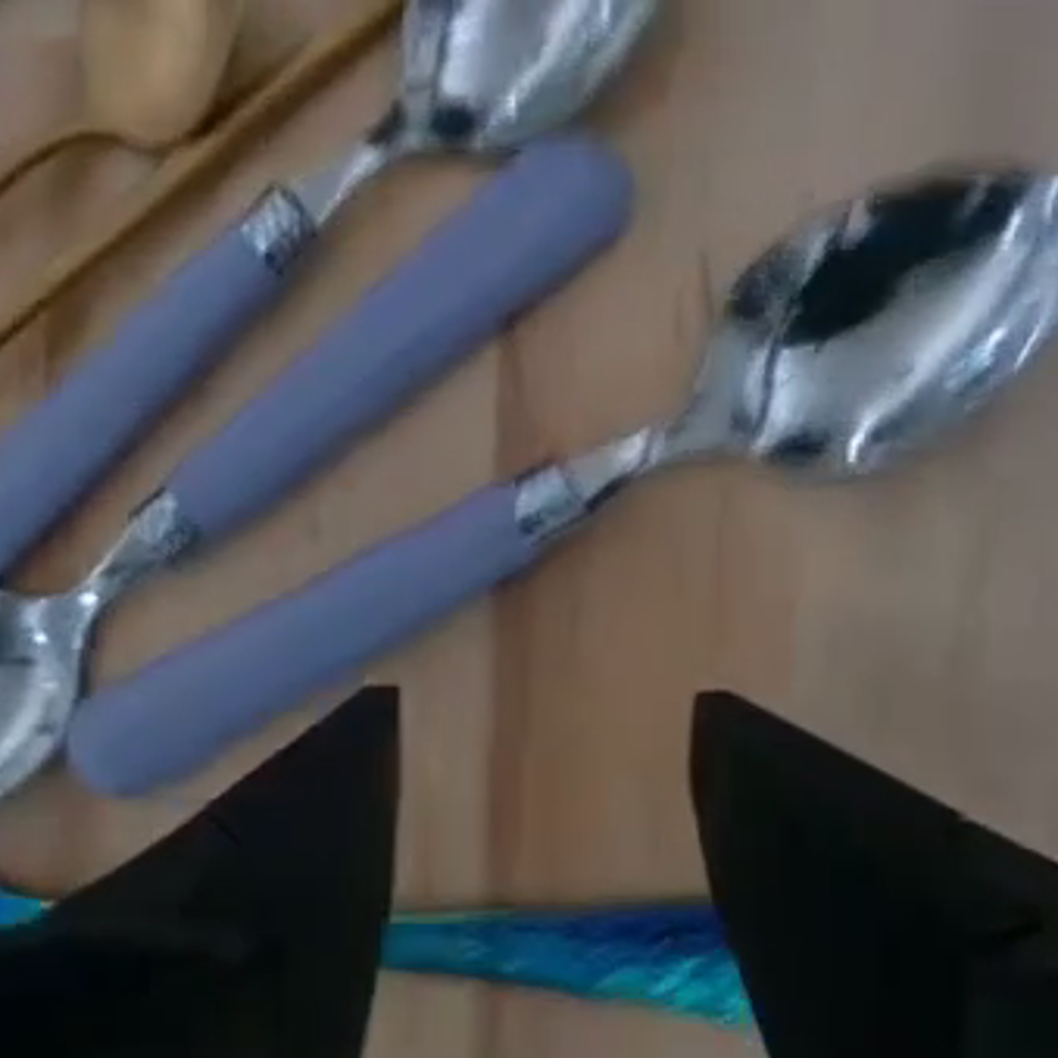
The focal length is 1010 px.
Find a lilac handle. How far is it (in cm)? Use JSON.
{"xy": [163, 719], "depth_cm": 16.7}
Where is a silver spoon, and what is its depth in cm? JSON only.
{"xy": [897, 310], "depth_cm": 14.1}
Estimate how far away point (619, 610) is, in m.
0.16
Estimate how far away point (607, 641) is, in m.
0.16
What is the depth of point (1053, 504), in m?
0.15
